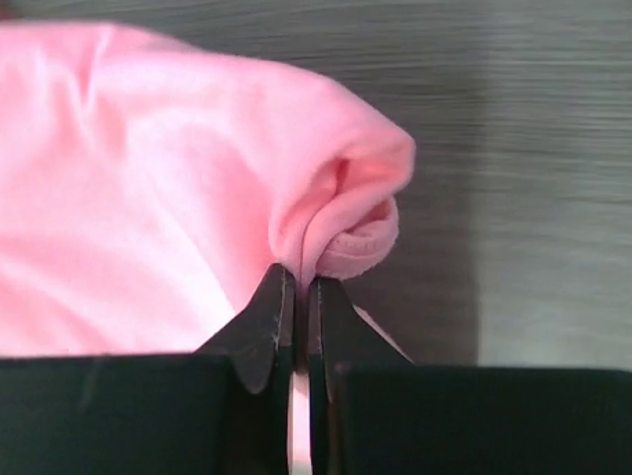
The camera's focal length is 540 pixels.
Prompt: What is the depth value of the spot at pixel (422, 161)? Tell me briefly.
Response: About 23.5 cm from the camera.

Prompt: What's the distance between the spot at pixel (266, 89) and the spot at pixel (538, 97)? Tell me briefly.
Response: About 11.7 cm.

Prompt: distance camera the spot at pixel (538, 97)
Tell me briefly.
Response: The spot at pixel (538, 97) sits about 21.0 cm away.

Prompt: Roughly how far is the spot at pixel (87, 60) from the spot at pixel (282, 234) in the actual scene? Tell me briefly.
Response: Around 9.8 cm.

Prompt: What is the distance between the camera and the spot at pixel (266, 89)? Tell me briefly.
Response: Approximately 15.3 cm.

